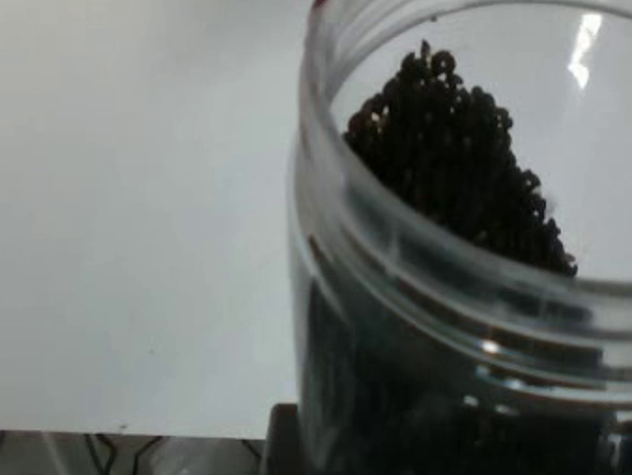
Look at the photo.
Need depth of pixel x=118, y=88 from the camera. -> roughly 32.2 centimetres
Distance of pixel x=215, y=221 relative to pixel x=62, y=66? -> roughly 9.4 centimetres
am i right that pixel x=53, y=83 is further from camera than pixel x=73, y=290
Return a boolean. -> false
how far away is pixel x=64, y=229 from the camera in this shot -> roughly 34.9 centimetres
